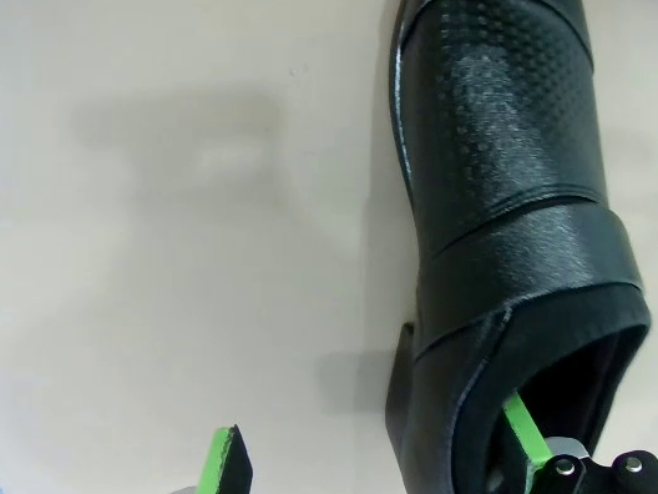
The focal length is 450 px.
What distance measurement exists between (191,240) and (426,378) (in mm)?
101

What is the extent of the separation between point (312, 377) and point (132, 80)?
0.145 metres

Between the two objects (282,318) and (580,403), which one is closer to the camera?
(580,403)

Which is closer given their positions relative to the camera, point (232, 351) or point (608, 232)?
point (608, 232)

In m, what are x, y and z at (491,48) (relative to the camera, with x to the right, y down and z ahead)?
(0.050, -0.063, 0.125)

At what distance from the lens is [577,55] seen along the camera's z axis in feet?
0.450

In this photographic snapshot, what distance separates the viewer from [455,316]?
120 mm

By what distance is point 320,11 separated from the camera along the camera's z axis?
0.505 ft

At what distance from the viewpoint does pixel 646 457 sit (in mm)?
79

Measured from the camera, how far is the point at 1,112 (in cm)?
13.8

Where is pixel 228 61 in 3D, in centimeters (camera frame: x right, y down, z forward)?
(-3.6, -6.8, 15.3)

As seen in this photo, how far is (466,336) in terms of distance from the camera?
0.116 metres

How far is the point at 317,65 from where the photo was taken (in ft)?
0.525

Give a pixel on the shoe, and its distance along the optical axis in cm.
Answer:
[506, 217], 11.5 cm

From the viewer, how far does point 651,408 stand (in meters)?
0.267

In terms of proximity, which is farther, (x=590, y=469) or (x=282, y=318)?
(x=282, y=318)

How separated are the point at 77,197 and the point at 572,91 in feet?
0.600

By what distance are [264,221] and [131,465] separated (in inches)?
5.50
